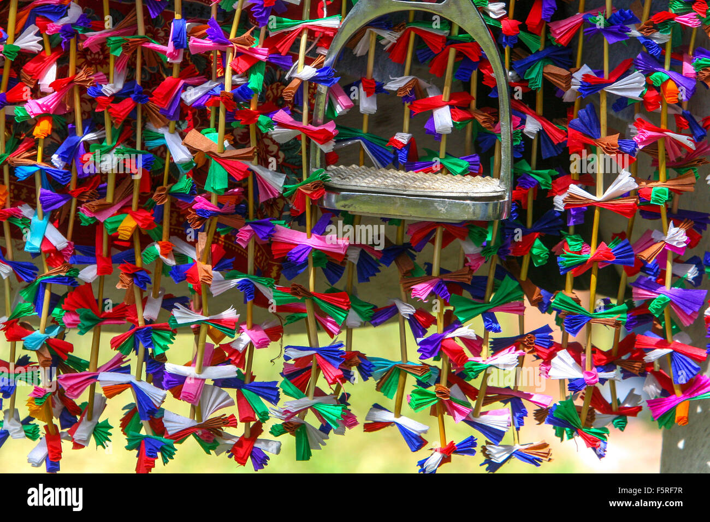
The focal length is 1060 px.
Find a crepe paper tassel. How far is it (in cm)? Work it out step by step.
Position in the image: (604, 199)
Edges: (554, 201), (637, 196)
Size in the image = √((637 - 554)² + (201 - 196)²) = 83 px
Real size ≈ 5.8 cm
Depth = focal length × real size / size in the image = 1060 × 5.8 / 83 = 74.1 cm
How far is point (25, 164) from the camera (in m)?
0.750
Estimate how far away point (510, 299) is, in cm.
76.7
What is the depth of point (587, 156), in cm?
76.1
